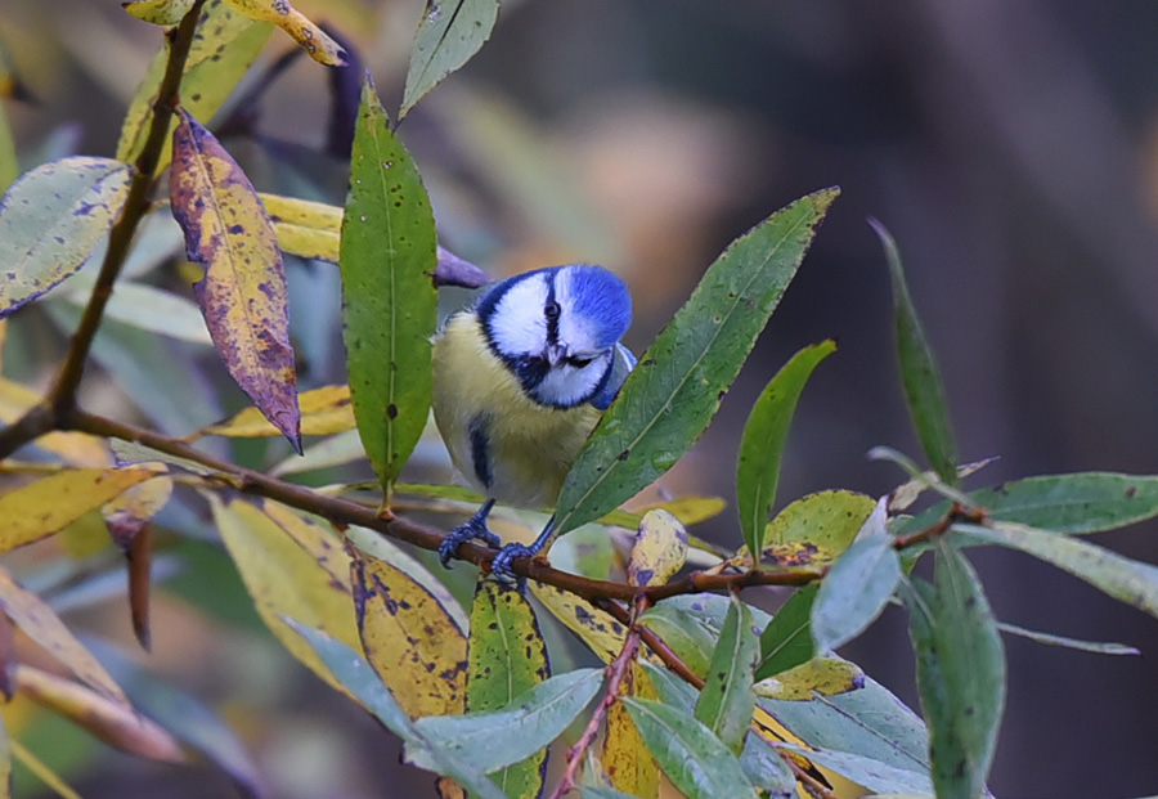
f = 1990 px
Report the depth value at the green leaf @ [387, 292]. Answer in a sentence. The depth at the green leaf @ [387, 292] is 0.346 meters.
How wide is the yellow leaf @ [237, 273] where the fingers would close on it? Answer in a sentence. The width of the yellow leaf @ [237, 273] is 0.016 meters.
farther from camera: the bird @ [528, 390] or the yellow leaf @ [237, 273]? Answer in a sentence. Of the two, the bird @ [528, 390] and the yellow leaf @ [237, 273], the farther is the bird.
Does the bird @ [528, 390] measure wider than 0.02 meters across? Yes
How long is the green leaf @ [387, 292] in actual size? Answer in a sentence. Tip to tip, the green leaf @ [387, 292] measures about 0.073 meters.
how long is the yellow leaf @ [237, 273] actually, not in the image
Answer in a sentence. At its longest, the yellow leaf @ [237, 273] measures roughly 0.063 meters.
